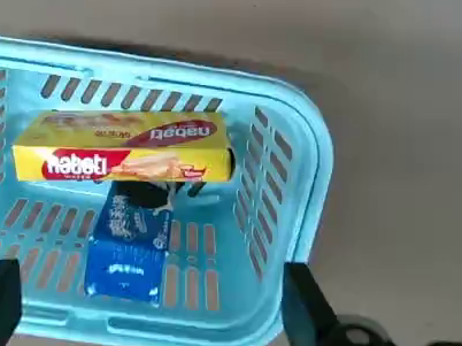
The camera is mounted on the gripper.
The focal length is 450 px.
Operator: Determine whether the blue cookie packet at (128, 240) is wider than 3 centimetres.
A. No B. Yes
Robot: B. Yes
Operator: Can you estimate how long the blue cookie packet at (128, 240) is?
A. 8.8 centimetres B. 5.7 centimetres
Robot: A. 8.8 centimetres
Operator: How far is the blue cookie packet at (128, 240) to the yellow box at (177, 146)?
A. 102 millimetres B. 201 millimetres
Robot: A. 102 millimetres
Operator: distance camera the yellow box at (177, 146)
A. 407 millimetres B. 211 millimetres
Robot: A. 407 millimetres
